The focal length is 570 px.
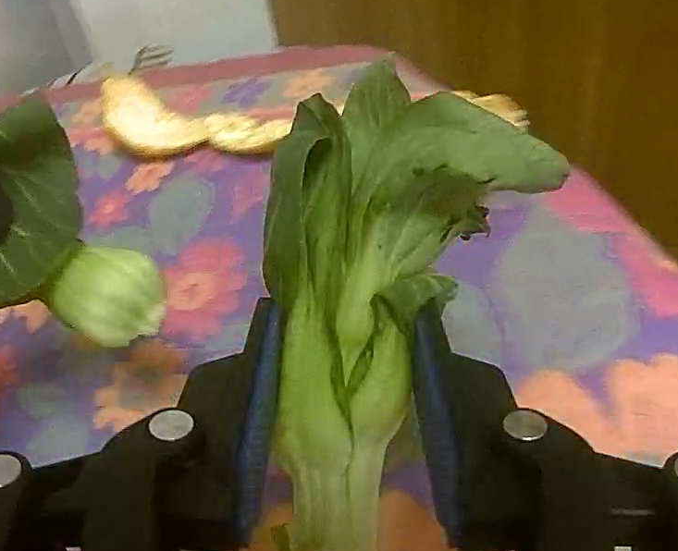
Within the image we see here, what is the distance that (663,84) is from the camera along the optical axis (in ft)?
1.115

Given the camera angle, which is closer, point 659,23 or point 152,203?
point 152,203

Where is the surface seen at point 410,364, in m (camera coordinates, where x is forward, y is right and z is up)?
(0.108, 0.014, -0.017)

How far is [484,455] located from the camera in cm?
7.6

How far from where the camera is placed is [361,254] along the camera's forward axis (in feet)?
0.363

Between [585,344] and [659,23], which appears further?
[659,23]

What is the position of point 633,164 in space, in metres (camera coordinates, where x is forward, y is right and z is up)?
(0.409, 0.237, 0.082)

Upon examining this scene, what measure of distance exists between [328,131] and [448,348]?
0.167 ft

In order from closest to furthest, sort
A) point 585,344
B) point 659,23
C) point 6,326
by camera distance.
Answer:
point 585,344
point 6,326
point 659,23

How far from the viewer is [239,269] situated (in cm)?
23.9

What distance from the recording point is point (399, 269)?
0.373 feet

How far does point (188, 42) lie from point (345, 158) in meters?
0.682

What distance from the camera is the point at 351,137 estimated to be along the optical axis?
11.5cm

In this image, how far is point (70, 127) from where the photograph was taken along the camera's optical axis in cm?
34.0

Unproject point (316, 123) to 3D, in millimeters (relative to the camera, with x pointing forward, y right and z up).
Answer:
(121, -5, 33)

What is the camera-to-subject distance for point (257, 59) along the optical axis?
0.347 m

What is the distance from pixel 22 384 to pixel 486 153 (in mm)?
212

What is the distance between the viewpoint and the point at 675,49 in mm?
313

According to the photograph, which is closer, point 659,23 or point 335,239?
point 335,239

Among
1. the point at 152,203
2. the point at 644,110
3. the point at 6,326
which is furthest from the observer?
the point at 644,110

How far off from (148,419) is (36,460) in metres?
0.151

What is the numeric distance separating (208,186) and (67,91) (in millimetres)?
192

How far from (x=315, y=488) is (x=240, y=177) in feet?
0.653
